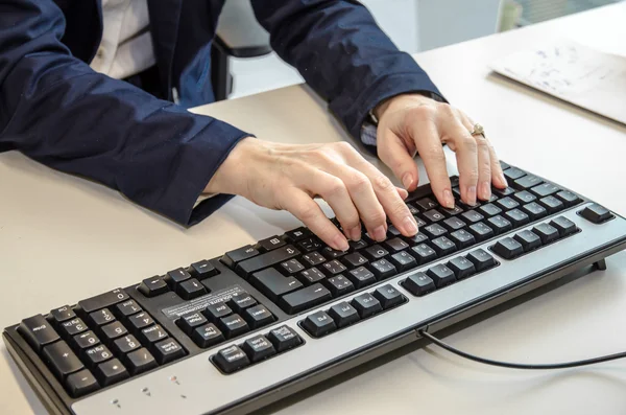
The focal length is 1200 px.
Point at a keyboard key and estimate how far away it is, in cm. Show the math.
Pixel: (266, 260)
Edges: (237, 271), (297, 250)
Size in pixels = √((297 - 237)² + (271 - 250)²) = 64 px
Actual size ≈ 4.7 cm
Distance from the camera = focal length · actual size / size in pixels = 1200 · 4.7 / 64 = 88.1 cm
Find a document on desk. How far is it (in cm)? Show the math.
Pixel: (572, 75)
Edges: (495, 62), (625, 91)
Size in pixels = √((625 - 495)² + (91 - 62)²) = 133 px
Actual size ≈ 14.1 cm
Distance from the camera = focal length · actual size / size in pixels = 1200 · 14.1 / 133 = 127.2 cm
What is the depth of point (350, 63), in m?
1.162
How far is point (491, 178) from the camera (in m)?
0.988
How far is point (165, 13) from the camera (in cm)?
124.0
